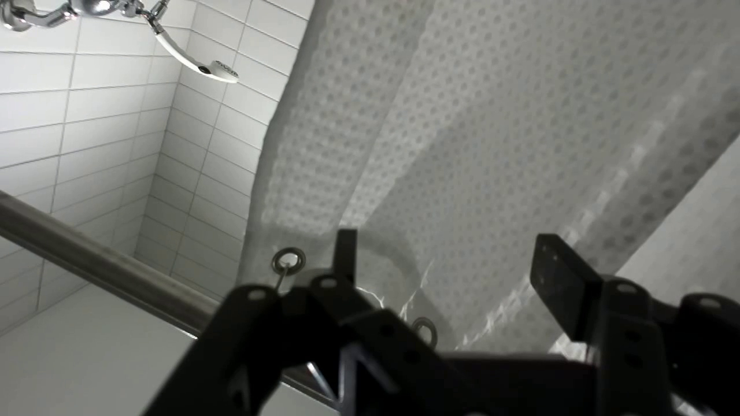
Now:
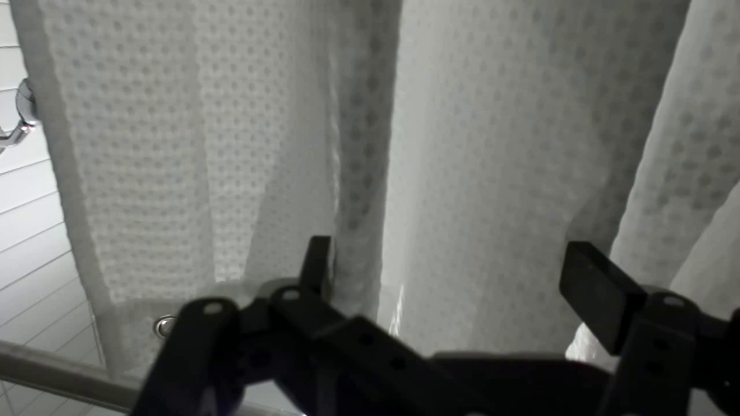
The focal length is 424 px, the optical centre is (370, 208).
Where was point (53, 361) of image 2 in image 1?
[148, 274]
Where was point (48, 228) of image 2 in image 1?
[41, 125]
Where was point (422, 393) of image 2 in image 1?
on the gripper
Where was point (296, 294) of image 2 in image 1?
on the gripper
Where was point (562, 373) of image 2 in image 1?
on the gripper
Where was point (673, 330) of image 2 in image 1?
on the gripper
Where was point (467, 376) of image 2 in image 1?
on the gripper
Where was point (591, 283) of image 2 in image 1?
on the gripper
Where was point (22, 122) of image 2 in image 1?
[68, 7]
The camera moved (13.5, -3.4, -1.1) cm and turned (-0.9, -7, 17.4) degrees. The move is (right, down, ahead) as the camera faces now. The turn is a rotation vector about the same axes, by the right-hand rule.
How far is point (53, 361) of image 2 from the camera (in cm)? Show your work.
Match in image 1: (148, 274)
Lens distortion: small
Without the rotation = (148, 274) rotated by (0.9, 7, -17.4) degrees = (237, 317)
Disparity in x = 237 - 53 = 184 px
Pixels from centre = 237 - 370 = -133 px
Depth = (focal length · move right - pixels from centre · move ahead) / disparity = (424 · 13.5 - (-133) · (-1.1)) / 184 = (5724 - 146.3) / 184 = 5577.7 / 184 = 30.3 cm
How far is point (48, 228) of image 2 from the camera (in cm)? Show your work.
Match in image 1: (41, 125)
Lens distortion: small
Without the rotation = (41, 125) rotated by (0.9, 7, -17.4) degrees = (107, 212)
Disparity in x = 107 - 48 = 59 px
Pixels from centre = 107 - 370 = -263 px
Depth = (focal length · move right - pixels from centre · move ahead) / disparity = (424 · 13.5 - (-263) · (-1.1)) / 59 = (5724 - 289.3) / 59 = 5434.7 / 59 = 92.1 cm
